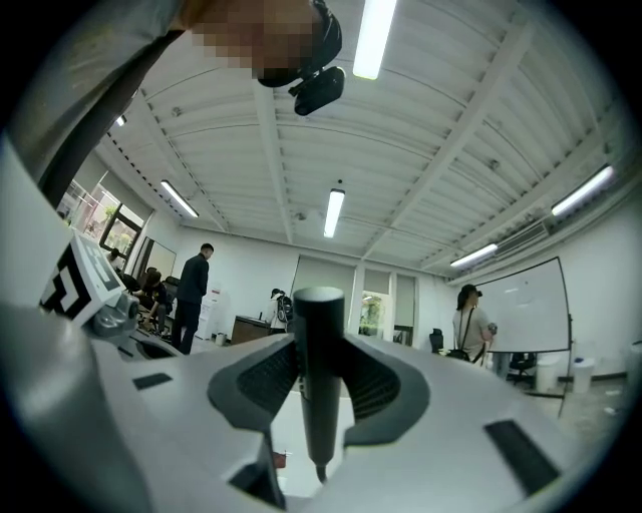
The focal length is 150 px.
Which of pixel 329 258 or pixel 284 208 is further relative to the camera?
pixel 329 258

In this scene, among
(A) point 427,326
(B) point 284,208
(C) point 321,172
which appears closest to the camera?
(C) point 321,172

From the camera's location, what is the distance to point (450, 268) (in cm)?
360.4

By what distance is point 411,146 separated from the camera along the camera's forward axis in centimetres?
129.3

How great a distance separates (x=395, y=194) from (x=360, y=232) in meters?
1.21

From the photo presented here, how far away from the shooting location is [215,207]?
3.01 metres

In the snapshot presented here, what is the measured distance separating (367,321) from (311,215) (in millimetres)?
2816

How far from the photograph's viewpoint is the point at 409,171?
1.59 meters

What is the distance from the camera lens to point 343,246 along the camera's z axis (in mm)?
3750

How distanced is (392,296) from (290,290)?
2.58 m

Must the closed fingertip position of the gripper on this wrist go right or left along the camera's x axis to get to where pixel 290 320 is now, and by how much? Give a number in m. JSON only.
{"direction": "left", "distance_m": 0.498}

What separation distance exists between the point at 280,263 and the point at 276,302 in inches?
57.98

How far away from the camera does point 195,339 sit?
2.34m

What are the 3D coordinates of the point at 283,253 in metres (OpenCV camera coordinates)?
(-0.998, -0.136, 3.780)

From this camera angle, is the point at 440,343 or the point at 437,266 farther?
the point at 437,266

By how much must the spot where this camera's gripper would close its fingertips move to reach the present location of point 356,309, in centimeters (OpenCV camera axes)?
(82.0, 114.6, 340.8)

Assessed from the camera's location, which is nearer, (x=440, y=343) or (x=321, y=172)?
(x=321, y=172)

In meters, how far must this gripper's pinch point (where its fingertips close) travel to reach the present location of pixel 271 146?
1.97

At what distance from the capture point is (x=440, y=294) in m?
3.70

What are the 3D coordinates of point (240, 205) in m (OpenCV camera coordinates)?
(-1.722, -1.119, 2.855)

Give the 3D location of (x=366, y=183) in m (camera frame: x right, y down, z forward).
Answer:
(0.606, -1.046, 1.933)

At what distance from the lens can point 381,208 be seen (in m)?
2.33

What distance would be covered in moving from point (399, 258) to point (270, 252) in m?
3.37

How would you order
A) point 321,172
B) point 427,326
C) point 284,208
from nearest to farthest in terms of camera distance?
point 321,172, point 284,208, point 427,326

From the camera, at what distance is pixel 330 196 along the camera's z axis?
1842mm

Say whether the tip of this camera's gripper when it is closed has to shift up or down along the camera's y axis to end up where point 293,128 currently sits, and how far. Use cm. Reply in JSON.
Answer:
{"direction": "up", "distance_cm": 149.6}

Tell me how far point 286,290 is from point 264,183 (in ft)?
7.60
